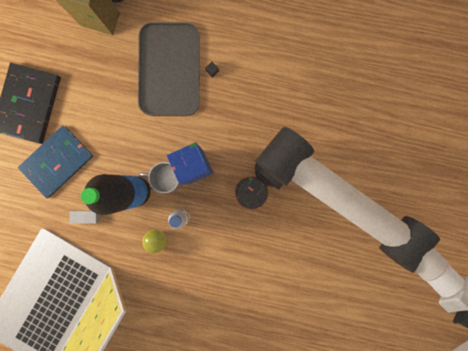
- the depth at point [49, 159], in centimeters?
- 93.9 cm
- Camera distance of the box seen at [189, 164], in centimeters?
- 74.7 cm
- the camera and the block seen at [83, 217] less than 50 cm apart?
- no
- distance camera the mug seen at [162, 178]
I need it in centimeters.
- 95.0 cm
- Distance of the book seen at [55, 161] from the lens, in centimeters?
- 93.9 cm
